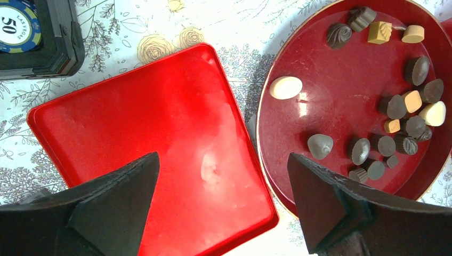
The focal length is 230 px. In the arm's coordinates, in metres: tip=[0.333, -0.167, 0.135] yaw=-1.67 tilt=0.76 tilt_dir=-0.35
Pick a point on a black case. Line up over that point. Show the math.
Black case: pixel (55, 61)
Where the gripper would land: (201, 131)
Error right in the picture ≈ -0.122 m
Error up in the picture ≈ 0.068 m
Picture right, in the arm's axes = (cos(yaw), sin(yaw)) = (cos(-1.67), sin(-1.67)) = (-0.099, -0.995)
Picture up, in the arm's axes = (-sin(yaw), cos(yaw)) = (0.995, -0.099)
Move = error right × picture right + error up × picture up = -0.122 × (-0.099, -0.995) + 0.068 × (0.995, -0.099) = (0.080, 0.115) m
New position = tip + move = (0.333, -0.167) + (0.080, 0.115) = (0.413, -0.052) m
Length of the move = √(0.080² + 0.115²) = 0.140 m
Lined up before the move (within 0.02 m)? 0.140 ≥ 0.02, so no
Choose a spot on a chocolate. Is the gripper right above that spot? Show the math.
Chocolate: pixel (339, 30)
Where the gripper would land: (201, 131)
Error right in the picture ≈ 0.160 m
Error up in the picture ≈ 0.118 m
Picture right, in the arm's axes = (cos(yaw), sin(yaw)) = (cos(-1.67), sin(-1.67)) = (-0.099, -0.995)
Picture up, in the arm's axes = (-sin(yaw), cos(yaw)) = (0.995, -0.099)
Move = error right × picture right + error up × picture up = 0.160 × (-0.099, -0.995) + 0.118 × (0.995, -0.099) = (0.102, -0.171) m
New position = tip + move = (0.333, -0.167) + (0.102, -0.171) = (0.435, -0.338) m
Length of the move = √(0.102² + (-0.171)²) = 0.199 m
Lined up (within 0.02 m)? 0.199 ≥ 0.02, so no
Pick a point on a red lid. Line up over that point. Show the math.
Red lid: pixel (162, 109)
Where the gripper would land: (201, 131)
Error right in the picture ≈ -0.043 m
Error up in the picture ≈ 0.027 m
Picture right, in the arm's axes = (cos(yaw), sin(yaw)) = (cos(-1.67), sin(-1.67)) = (-0.099, -0.995)
Picture up, in the arm's axes = (-sin(yaw), cos(yaw)) = (0.995, -0.099)
Move = error right × picture right + error up × picture up = -0.043 × (-0.099, -0.995) + 0.027 × (0.995, -0.099) = (0.031, 0.040) m
New position = tip + move = (0.333, -0.167) + (0.031, 0.040) = (0.364, -0.127) m
Length of the move = √(0.031² + 0.040²) = 0.051 m
Lined up before the move (within 0.02 m)? 0.051 ≥ 0.02, so no
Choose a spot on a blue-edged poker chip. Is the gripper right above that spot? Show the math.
Blue-edged poker chip: pixel (19, 23)
Where the gripper would land: (201, 131)
Error right in the picture ≈ -0.145 m
Error up in the picture ≈ 0.096 m
Picture right, in the arm's axes = (cos(yaw), sin(yaw)) = (cos(-1.67), sin(-1.67)) = (-0.099, -0.995)
Picture up, in the arm's axes = (-sin(yaw), cos(yaw)) = (0.995, -0.099)
Move = error right × picture right + error up × picture up = -0.145 × (-0.099, -0.995) + 0.096 × (0.995, -0.099) = (0.110, 0.135) m
New position = tip + move = (0.333, -0.167) + (0.110, 0.135) = (0.443, -0.032) m
Length of the move = √(0.110² + 0.135²) = 0.174 m
Lined up (within 0.02 m)? 0.174 ≥ 0.02, so no
